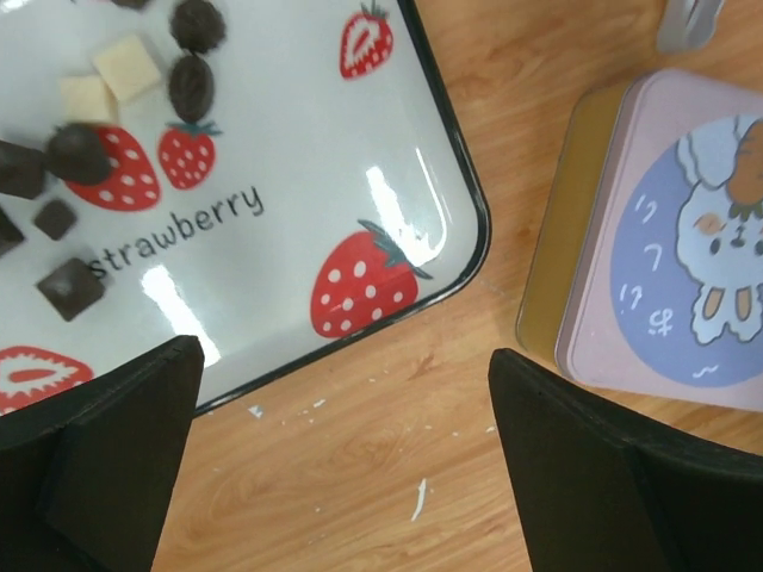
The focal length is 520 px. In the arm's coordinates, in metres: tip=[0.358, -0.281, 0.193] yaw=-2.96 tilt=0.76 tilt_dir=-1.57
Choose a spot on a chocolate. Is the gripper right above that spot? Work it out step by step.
Chocolate: at (13, 167)
Where the gripper would land: (300, 284)
Error right in the image ≈ -0.153 m
Error up in the image ≈ 0.065 m
Image right, in the arm's axes = (cos(yaw), sin(yaw)) = (cos(-2.96), sin(-2.96)) = (-0.984, -0.181)
Image up, in the arm's axes = (-sin(yaw), cos(yaw)) = (0.181, -0.984)
Move = error right * image right + error up * image up = -0.153 * (-0.984, -0.181) + 0.065 * (0.181, -0.984) = (0.162, -0.036) m
Goal = tip + move = (0.358, -0.281) + (0.162, -0.036) = (0.520, -0.317) m
Distance to move = sqrt(0.162^2 + (-0.036)^2) = 0.166 m
Lined up (within 0.02 m)? 0.166 >= 0.02, so no
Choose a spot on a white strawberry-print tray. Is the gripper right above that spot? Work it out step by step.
White strawberry-print tray: at (309, 132)
Where the gripper would land: (300, 284)
Error right in the image ≈ 0.004 m
Error up in the image ≈ 0.091 m
Image right, in the arm's axes = (cos(yaw), sin(yaw)) = (cos(-2.96), sin(-2.96)) = (-0.984, -0.181)
Image up, in the arm's axes = (-sin(yaw), cos(yaw)) = (0.181, -0.984)
Move = error right * image right + error up * image up = 0.004 * (-0.984, -0.181) + 0.091 * (0.181, -0.984) = (0.013, -0.090) m
Goal = tip + move = (0.358, -0.281) + (0.013, -0.090) = (0.371, -0.371) m
Distance to move = sqrt(0.013^2 + (-0.090)^2) = 0.091 m
Lined up (within 0.02 m)? 0.091 >= 0.02, so no
